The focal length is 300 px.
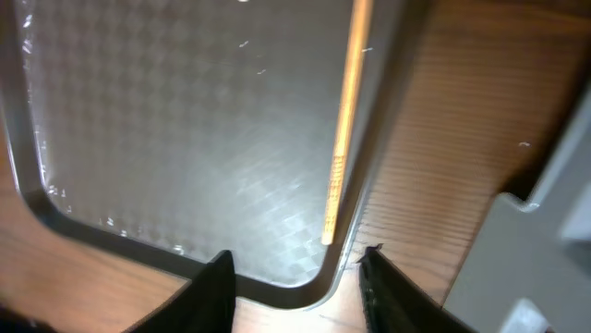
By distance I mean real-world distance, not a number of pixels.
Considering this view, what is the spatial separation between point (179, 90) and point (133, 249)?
0.16 metres

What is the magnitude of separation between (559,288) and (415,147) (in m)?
0.10

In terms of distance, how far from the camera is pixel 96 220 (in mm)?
282

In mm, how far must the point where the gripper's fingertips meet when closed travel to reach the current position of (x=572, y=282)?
129

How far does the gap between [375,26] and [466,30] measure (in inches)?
2.02

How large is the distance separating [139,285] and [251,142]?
0.681ft

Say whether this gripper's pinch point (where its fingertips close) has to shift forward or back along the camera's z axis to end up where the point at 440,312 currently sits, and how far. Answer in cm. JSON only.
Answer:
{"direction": "back", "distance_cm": 3.6}

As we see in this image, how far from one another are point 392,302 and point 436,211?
0.17m

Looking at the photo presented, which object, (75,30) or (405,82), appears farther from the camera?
(75,30)

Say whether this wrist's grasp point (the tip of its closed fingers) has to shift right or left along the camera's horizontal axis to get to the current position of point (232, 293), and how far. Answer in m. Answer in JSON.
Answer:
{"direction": "left", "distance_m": 0.018}

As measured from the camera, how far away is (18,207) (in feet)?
0.99

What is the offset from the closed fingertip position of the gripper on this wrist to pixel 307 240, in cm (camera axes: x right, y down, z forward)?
(1.2, 2.6, 14.6)

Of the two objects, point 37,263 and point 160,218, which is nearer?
point 160,218

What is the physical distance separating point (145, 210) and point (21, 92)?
139 mm

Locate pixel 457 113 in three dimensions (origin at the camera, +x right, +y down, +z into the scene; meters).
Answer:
(0.103, -0.032, 0.186)

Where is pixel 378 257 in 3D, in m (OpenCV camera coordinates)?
(0.024, 0.026, 0.085)

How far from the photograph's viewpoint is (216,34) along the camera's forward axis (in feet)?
0.65

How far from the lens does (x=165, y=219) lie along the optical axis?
0.26 meters

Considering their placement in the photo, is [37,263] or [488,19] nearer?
[488,19]

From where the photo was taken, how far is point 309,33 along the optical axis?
0.19m

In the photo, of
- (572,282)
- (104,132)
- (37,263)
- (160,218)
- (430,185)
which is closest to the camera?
(572,282)

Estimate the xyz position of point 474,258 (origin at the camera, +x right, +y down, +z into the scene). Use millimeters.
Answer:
(126, 65, 207)

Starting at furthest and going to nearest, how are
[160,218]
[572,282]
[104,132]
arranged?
[160,218] → [104,132] → [572,282]

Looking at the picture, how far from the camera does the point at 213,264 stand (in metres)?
0.08

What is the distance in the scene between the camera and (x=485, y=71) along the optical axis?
0.17 meters

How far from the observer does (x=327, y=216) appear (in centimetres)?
22.8

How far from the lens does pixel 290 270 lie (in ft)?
0.84
